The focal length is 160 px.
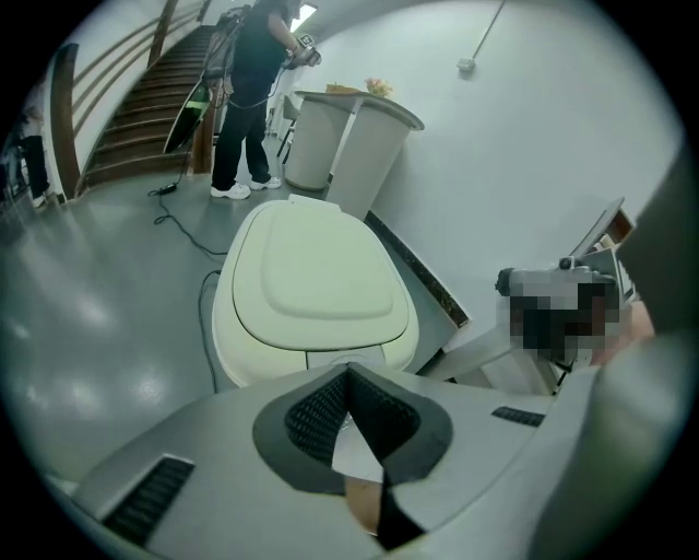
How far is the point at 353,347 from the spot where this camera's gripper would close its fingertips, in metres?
0.026

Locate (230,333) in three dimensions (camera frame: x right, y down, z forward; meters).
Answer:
(-0.089, 0.041, 0.106)

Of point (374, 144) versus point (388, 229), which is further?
point (388, 229)

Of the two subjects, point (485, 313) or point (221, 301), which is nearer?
point (221, 301)

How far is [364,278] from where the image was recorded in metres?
0.184

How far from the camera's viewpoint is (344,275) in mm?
177

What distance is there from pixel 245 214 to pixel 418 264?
1.160 m

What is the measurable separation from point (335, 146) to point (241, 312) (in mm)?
1538

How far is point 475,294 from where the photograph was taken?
32.14 inches

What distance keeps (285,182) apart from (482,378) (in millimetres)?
2140

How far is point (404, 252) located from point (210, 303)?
1.156 meters

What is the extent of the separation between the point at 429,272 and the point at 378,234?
0.497 meters

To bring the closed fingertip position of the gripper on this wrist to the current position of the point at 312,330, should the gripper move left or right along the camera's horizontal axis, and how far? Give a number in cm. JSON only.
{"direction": "left", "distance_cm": 3.7}

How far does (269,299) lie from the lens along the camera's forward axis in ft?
0.421

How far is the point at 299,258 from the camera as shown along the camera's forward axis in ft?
0.554

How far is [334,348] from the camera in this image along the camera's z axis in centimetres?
12.8

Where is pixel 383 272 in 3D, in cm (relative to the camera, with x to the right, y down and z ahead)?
(4.4, -0.8, 20.8)

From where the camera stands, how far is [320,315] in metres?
0.136

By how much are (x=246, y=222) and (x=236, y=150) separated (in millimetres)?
1004

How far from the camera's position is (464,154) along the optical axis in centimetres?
68.7

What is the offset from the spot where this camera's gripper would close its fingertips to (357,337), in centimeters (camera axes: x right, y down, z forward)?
(-0.1, -0.3, 3.0)

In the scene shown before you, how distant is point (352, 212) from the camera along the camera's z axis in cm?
99.5

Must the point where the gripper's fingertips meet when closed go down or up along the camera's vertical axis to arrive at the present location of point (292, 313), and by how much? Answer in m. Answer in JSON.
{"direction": "up", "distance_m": 0.026}

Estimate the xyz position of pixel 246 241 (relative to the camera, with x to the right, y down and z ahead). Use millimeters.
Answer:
(-116, -43, 166)

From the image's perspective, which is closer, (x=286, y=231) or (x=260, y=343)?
(x=260, y=343)

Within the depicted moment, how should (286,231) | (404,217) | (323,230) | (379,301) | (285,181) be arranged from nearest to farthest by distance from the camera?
(379,301) < (286,231) < (323,230) < (404,217) < (285,181)

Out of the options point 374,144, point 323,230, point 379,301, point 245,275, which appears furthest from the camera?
point 374,144
